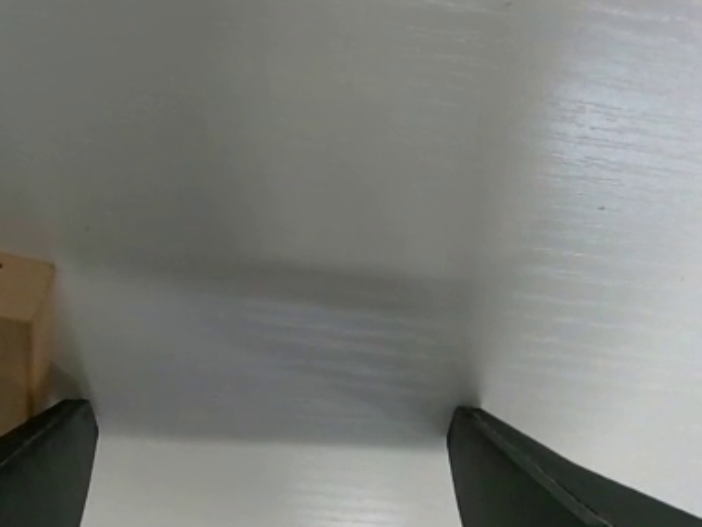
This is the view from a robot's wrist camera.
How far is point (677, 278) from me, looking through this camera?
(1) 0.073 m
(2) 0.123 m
2
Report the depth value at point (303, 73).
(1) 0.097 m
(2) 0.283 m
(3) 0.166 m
1
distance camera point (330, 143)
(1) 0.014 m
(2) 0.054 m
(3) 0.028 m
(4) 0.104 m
4
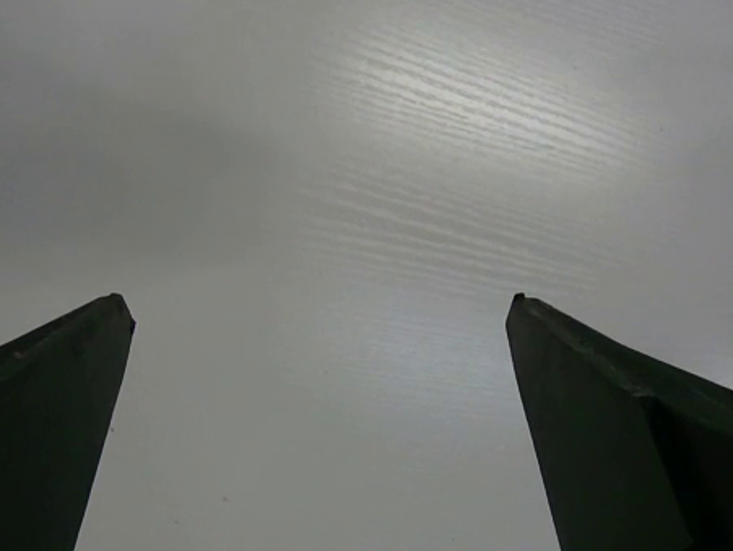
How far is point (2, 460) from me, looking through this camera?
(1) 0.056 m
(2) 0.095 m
2
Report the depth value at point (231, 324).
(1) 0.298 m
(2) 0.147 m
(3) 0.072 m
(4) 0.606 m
1
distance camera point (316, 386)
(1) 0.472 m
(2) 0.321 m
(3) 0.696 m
2
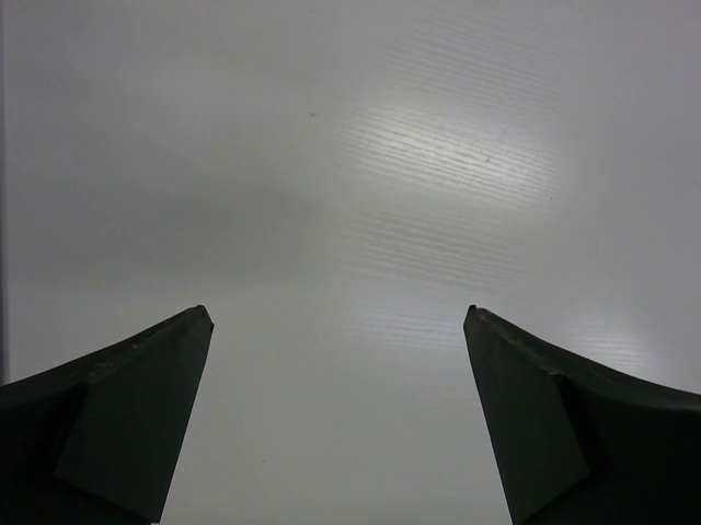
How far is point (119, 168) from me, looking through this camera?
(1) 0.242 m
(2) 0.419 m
1
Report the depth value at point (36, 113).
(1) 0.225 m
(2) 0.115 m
1
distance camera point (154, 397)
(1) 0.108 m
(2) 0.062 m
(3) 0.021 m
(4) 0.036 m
1
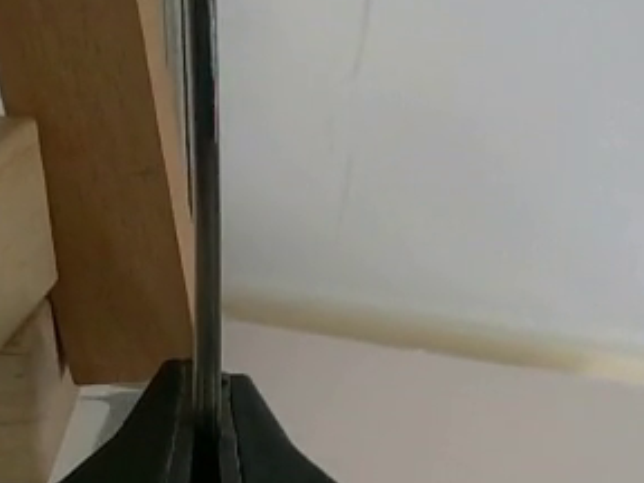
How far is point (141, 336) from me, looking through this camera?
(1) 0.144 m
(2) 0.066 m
1
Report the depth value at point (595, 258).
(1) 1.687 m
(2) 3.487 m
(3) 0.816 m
3
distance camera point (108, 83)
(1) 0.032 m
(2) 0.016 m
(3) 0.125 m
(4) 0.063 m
3
